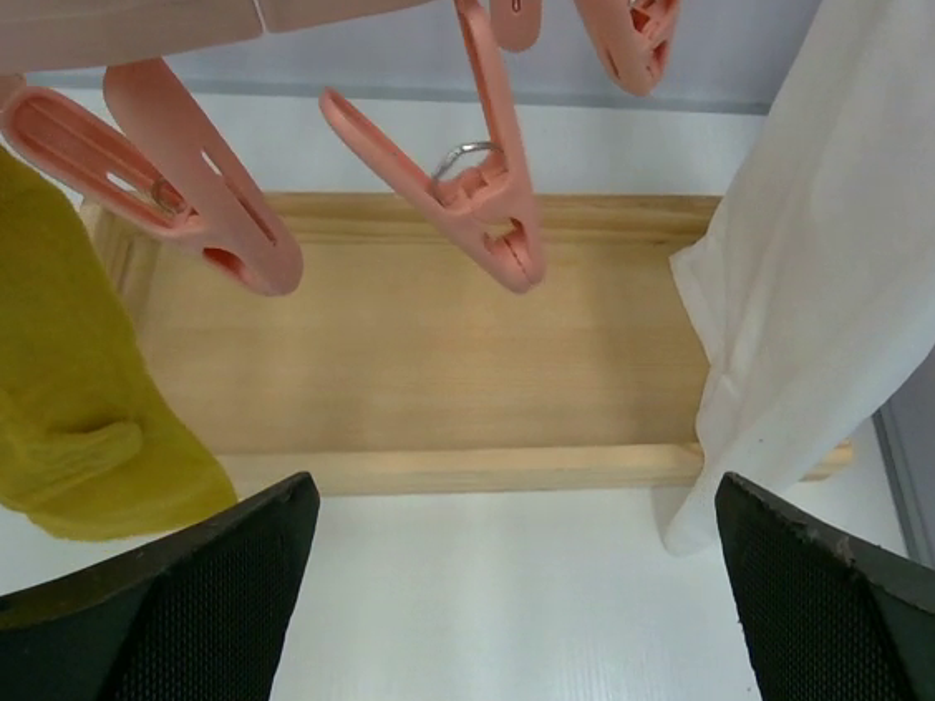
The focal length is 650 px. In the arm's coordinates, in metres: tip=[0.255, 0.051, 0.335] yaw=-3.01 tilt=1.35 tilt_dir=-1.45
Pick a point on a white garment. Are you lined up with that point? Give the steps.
White garment: pixel (897, 188)
Going straight down, the gripper lands at: (491, 644)
Gap right in the image: about 0.153 m
Gap up in the image: about 0.139 m
Image right, in the arm's axes = (cos(yaw), sin(yaw)) = (cos(-3.01), sin(-3.01)) = (-0.991, -0.131)
Image up, in the arm's axes = (-sin(yaw), cos(yaw)) = (0.131, -0.991)
Move = gap right * image right + gap up * image up = 0.153 * (-0.991, -0.131) + 0.139 * (0.131, -0.991) = (-0.133, -0.158) m
New position = tip + move = (0.255, 0.051) + (-0.133, -0.158) = (0.122, -0.107) m
Distance to move = sqrt((-0.133)^2 + (-0.158)^2) = 0.207 m
Lined up (within 0.02 m)? 0.207 >= 0.02, so no
